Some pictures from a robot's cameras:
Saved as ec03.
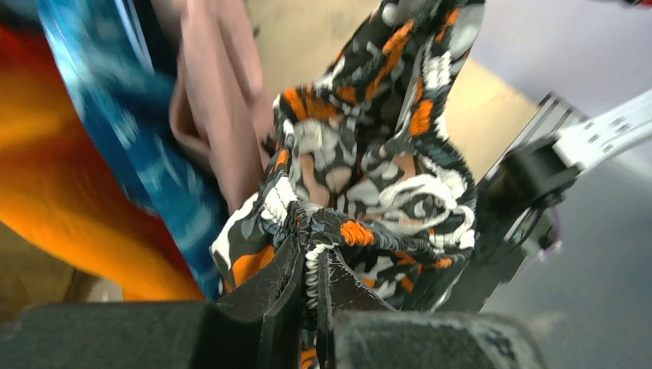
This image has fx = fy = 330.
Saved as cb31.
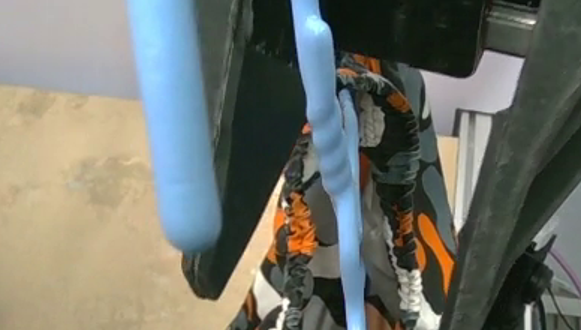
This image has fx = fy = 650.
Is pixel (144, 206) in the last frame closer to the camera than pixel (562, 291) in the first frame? Nope.
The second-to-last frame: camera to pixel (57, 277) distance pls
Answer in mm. 391mm.
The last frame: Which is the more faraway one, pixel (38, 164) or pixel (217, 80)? Pixel (38, 164).
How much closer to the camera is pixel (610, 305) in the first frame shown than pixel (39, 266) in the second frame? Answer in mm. 239mm.
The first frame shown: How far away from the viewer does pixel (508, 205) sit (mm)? 487mm.
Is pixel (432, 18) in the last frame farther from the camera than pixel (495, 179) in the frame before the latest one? Nope.
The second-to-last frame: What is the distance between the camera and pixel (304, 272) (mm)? 102mm.
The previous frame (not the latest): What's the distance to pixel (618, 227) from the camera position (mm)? 555mm.
